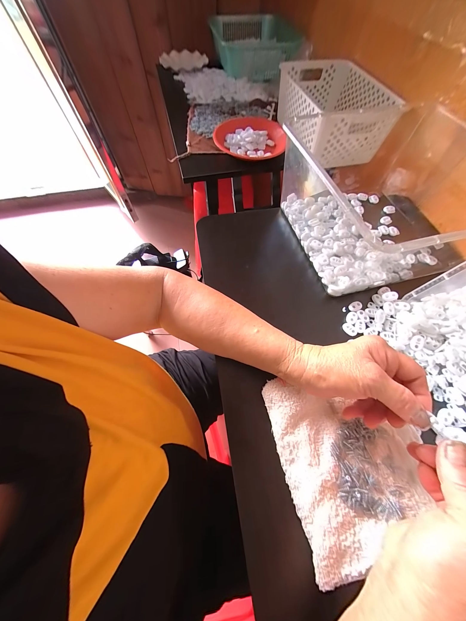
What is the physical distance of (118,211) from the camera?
1506 millimetres

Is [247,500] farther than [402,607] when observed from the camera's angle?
Yes

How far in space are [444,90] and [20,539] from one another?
5.451 ft

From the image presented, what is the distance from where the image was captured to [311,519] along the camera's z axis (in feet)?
0.684

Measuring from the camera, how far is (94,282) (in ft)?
0.716

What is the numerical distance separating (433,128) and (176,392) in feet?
2.331

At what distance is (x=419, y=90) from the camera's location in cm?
84.3

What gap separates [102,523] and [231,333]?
19.4cm

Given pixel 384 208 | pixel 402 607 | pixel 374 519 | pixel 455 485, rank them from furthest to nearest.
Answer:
pixel 384 208 > pixel 374 519 > pixel 455 485 > pixel 402 607

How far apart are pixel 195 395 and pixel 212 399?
39 mm

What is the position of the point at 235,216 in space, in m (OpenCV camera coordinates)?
(0.006, -0.205, 0.441)

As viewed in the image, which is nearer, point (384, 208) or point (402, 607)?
point (402, 607)

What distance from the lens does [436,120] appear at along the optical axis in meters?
0.390

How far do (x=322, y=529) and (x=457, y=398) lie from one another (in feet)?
0.797

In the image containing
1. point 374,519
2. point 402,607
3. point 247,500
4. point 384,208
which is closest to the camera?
point 402,607

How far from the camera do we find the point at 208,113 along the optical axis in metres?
0.646

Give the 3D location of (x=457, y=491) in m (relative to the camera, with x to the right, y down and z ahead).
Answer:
(0.166, 0.134, 0.150)

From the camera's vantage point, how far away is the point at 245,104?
2.220 feet

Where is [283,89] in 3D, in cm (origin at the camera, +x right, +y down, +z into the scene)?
(14.4, -63.2, 57.9)

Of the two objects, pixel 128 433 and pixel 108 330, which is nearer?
pixel 128 433

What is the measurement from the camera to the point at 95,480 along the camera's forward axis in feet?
0.552

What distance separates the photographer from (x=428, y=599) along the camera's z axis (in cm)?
12.6

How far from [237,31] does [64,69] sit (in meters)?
0.822
